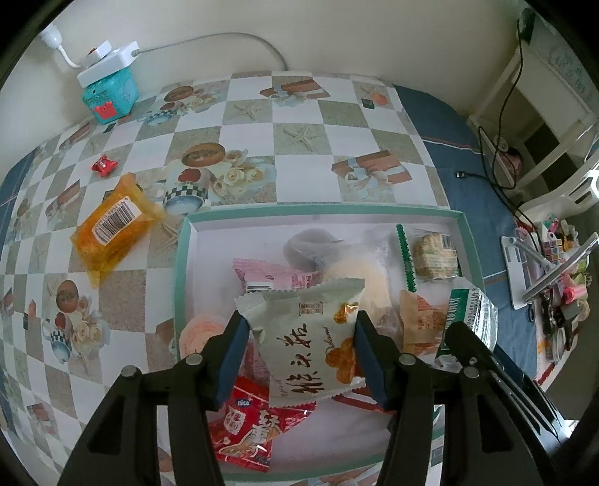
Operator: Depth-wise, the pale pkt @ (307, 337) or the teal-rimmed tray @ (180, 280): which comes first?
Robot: pale pkt
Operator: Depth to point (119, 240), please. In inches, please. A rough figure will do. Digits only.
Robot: 7
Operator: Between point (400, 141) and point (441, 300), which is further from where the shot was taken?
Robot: point (400, 141)
